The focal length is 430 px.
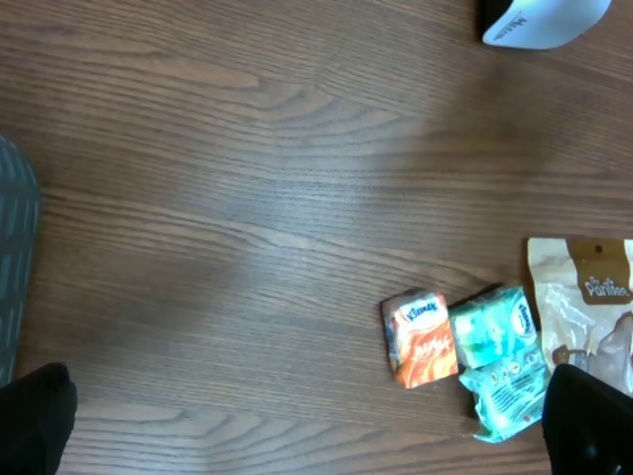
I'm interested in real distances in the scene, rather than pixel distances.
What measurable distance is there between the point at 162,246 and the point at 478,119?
30.9cm

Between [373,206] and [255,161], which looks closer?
[255,161]

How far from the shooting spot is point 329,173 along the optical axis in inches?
14.75

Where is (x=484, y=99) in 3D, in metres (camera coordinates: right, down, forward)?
(0.158, -0.130, 0.413)

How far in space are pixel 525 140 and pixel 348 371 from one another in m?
0.278

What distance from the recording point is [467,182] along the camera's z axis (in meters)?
0.410

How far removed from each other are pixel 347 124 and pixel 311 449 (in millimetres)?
289

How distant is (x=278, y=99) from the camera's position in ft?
1.187

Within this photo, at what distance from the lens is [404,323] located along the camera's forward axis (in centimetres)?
36.6

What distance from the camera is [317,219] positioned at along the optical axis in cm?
37.3

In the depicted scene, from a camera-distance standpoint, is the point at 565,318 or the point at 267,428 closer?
the point at 267,428

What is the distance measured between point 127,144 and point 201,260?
109 mm

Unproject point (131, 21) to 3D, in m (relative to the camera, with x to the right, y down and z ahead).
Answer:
(-0.147, -0.171, 0.329)

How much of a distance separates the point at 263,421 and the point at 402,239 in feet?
0.664

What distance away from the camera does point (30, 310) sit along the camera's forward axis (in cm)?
31.6

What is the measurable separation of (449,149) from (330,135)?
115mm

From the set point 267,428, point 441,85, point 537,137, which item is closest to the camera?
point 267,428

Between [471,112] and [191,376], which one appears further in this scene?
[471,112]

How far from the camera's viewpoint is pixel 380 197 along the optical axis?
1.272ft

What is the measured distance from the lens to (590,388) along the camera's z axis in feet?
0.274

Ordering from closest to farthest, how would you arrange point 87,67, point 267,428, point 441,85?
point 87,67 → point 267,428 → point 441,85

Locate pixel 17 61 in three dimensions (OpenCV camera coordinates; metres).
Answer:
(-0.226, -0.133, 0.308)

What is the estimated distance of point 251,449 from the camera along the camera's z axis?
0.365 metres
